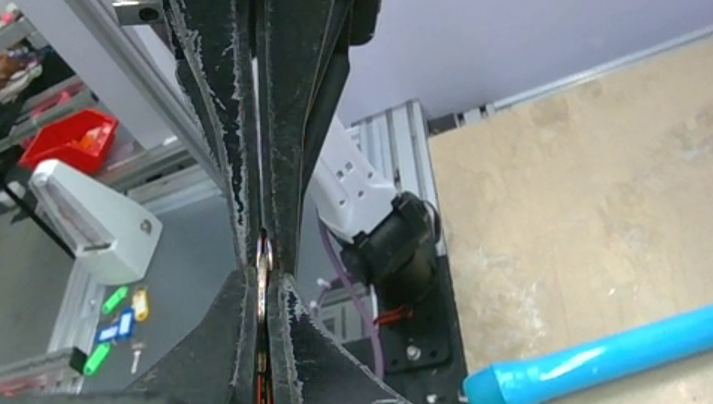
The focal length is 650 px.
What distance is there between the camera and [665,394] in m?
0.559

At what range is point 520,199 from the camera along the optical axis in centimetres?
74.6

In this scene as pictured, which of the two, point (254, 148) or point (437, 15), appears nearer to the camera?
point (254, 148)

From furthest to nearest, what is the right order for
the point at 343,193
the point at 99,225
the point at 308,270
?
the point at 99,225, the point at 308,270, the point at 343,193

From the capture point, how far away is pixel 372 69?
88.4 centimetres

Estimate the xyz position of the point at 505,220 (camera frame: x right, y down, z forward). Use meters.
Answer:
(0.159, 0.020, 0.735)

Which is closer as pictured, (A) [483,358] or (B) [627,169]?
(A) [483,358]

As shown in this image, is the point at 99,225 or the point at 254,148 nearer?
the point at 254,148

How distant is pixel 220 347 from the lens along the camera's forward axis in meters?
0.093

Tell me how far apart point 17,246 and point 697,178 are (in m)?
2.722

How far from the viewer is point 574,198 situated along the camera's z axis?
718 millimetres

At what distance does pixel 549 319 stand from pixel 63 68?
142.1cm

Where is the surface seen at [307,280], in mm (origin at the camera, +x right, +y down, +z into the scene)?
(-62, 95, 784)

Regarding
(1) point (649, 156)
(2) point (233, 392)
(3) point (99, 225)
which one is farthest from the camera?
(3) point (99, 225)

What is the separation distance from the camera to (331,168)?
1.816ft

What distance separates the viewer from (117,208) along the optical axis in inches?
35.15

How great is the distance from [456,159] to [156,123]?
1.968 ft

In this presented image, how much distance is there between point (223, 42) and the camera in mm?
138

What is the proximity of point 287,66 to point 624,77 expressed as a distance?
2.434 feet

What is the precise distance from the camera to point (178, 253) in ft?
3.010

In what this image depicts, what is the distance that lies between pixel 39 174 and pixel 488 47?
23.86 inches

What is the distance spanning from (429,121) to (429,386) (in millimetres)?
399

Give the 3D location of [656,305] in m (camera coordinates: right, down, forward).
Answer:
(0.261, 0.092, 0.609)
